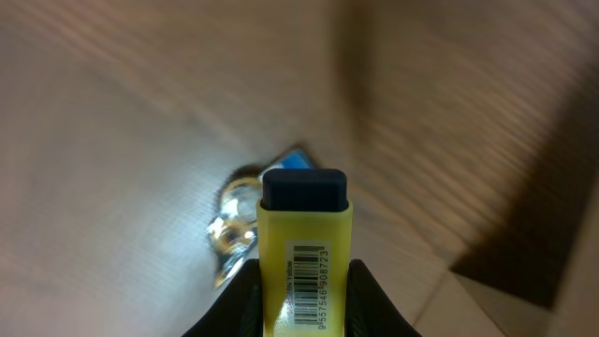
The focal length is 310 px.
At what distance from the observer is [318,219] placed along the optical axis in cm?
7.8

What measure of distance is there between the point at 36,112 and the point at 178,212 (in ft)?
0.407

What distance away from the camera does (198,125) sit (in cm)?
22.3

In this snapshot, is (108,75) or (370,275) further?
(108,75)

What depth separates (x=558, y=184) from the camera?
0.782 ft

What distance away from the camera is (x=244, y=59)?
21.3 cm

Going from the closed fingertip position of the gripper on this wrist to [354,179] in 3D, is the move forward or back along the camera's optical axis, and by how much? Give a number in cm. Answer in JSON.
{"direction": "forward", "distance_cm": 13.9}

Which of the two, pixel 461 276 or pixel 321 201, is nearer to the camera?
pixel 321 201

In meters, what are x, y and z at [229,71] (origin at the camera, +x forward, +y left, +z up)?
(0.215, 0.051, 0.069)

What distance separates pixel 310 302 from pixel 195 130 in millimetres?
174

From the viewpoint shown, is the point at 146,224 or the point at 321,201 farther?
the point at 146,224

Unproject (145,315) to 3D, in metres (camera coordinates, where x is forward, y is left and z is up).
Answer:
(0.261, 0.135, -0.127)

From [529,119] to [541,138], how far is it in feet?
0.061

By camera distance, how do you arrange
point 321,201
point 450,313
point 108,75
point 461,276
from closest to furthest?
point 321,201 → point 108,75 → point 450,313 → point 461,276

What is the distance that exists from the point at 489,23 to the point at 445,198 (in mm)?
130

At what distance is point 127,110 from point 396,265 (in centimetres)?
24.2

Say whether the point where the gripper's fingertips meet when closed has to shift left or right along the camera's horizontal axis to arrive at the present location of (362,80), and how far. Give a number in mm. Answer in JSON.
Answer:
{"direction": "right", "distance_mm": 45}

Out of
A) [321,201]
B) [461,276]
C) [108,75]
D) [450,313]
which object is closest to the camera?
[321,201]

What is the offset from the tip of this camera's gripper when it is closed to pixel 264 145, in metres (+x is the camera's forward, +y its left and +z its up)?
(0.132, 0.027, 0.051)

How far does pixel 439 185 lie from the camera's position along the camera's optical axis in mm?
237

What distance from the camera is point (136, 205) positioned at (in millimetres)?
237

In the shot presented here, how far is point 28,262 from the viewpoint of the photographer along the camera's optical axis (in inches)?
9.76

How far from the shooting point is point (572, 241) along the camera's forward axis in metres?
0.250

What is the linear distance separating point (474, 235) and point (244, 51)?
0.754ft

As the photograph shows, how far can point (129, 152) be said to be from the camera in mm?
227

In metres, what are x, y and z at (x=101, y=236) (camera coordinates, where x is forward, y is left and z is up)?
(0.243, 0.161, -0.054)

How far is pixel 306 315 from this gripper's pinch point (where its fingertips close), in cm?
1.3
